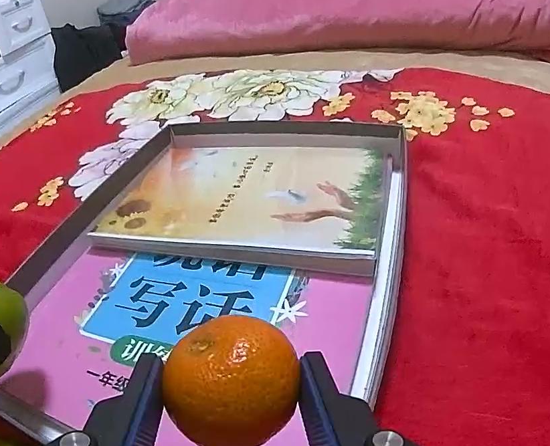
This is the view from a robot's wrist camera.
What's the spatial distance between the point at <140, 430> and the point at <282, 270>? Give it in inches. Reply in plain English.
Somewhere around 6.6 inches.
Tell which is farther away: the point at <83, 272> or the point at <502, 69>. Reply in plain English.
The point at <502, 69> lies farther out.
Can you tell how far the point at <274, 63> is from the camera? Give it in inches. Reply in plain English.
It's roughly 24.9 inches from the lens.
